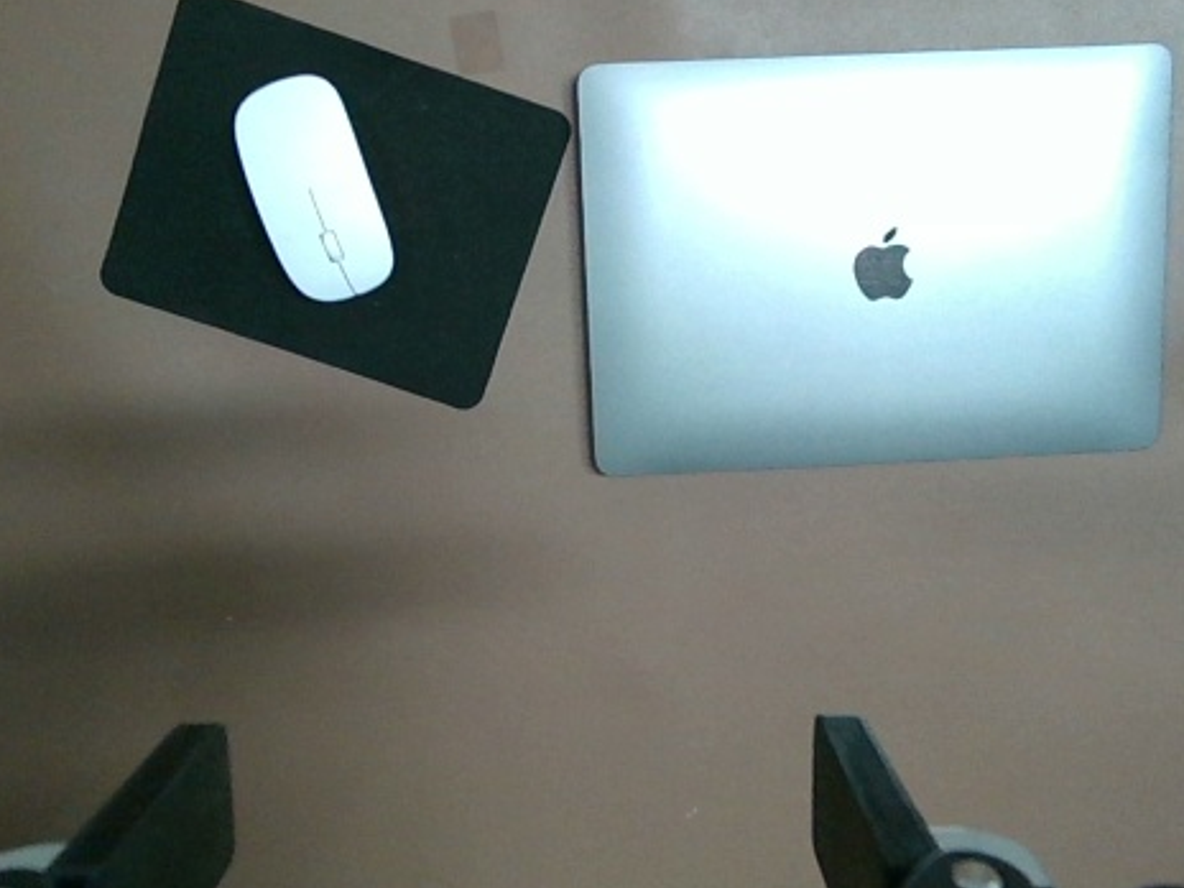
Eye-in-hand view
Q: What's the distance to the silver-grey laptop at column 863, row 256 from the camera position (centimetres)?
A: The camera is 51.0cm from the silver-grey laptop at column 863, row 256.
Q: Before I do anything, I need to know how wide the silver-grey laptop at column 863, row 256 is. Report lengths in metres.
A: That'd be about 0.209m.
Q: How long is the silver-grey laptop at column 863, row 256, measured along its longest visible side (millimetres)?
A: Probably 303mm.
